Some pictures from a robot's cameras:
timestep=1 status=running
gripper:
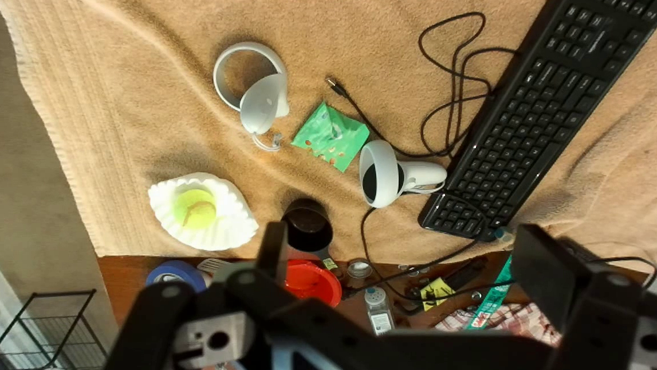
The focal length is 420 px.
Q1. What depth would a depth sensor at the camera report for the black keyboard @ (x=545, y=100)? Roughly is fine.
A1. Approx. 56 centimetres.

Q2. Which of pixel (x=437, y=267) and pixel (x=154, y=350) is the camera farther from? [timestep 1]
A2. Pixel (x=437, y=267).

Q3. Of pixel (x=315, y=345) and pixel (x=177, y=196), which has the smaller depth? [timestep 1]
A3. Pixel (x=315, y=345).

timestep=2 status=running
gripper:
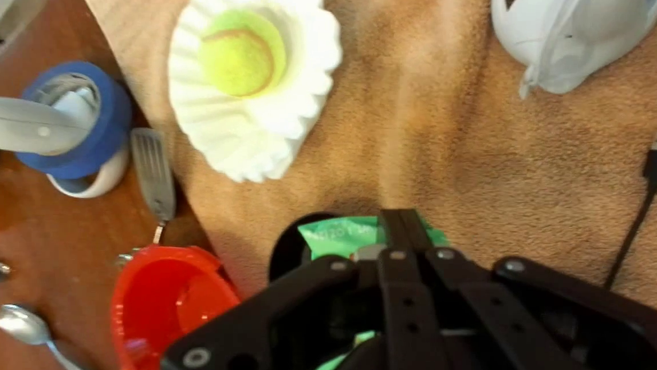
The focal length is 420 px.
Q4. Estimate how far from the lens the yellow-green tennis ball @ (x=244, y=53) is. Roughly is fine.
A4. Approx. 30 centimetres.

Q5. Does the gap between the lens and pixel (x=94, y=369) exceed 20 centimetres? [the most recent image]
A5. Yes.

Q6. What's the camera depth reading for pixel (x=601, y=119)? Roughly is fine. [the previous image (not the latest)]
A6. Approx. 60 centimetres.

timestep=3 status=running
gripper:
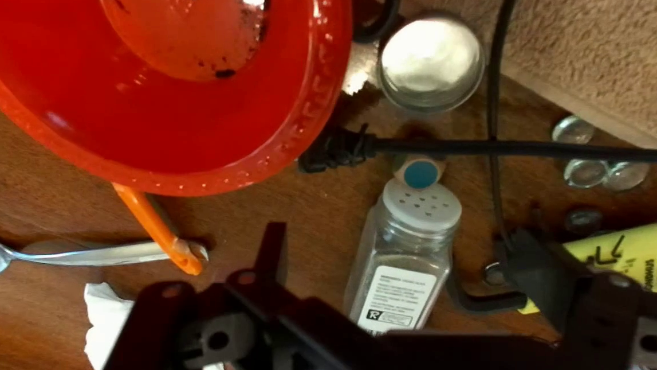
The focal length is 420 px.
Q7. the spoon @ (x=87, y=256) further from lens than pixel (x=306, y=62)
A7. Yes.

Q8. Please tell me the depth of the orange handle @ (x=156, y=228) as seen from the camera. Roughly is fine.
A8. Approx. 24 centimetres.

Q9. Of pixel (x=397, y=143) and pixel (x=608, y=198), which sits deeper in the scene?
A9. Pixel (x=608, y=198).

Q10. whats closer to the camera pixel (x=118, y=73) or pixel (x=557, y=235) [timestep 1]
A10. Pixel (x=118, y=73).

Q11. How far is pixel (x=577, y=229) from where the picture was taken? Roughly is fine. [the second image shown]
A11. Approx. 28 centimetres.

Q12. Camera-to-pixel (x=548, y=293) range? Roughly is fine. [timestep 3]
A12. Approx. 14 centimetres.

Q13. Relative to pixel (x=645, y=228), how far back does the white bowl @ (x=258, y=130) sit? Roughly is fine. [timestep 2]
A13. Approx. 8 centimetres.

